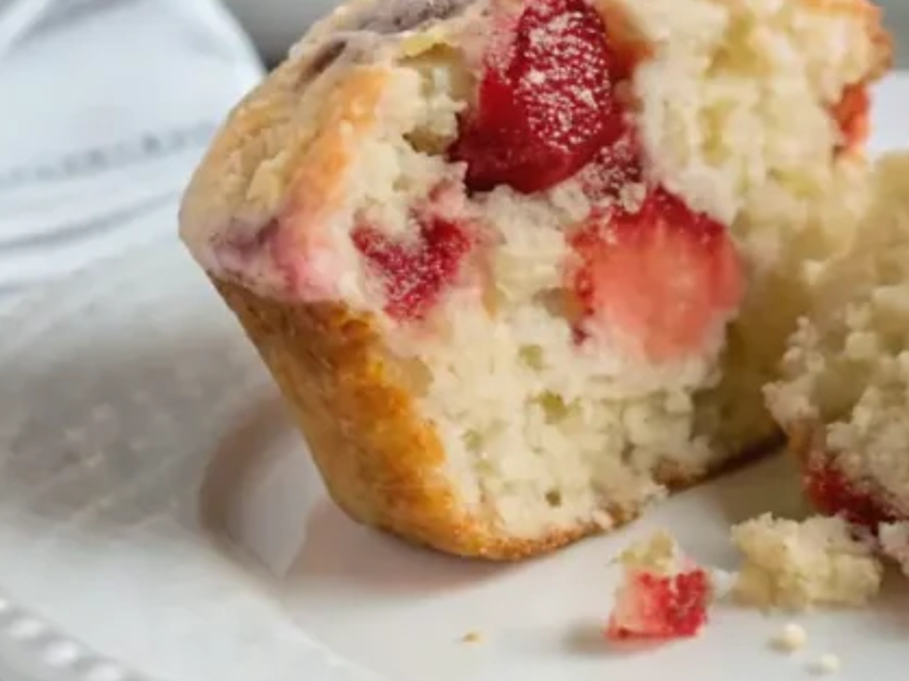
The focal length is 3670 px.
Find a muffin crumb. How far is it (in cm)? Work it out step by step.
Location: (803, 564)
Endpoints: (744, 562), (879, 568)
Span in pixels = √((879 − 744)² + (568 − 562)²) = 135 px
Physical span ≈ 1.3 cm
Distance from the camera = focal length × physical span / span in pixels = 3670 × 1.3 / 135 = 35.3 cm
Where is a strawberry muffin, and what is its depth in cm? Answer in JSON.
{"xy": [540, 223], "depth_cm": 37.3}
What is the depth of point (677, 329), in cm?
38.5
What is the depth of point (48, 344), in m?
0.38
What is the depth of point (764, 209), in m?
0.39
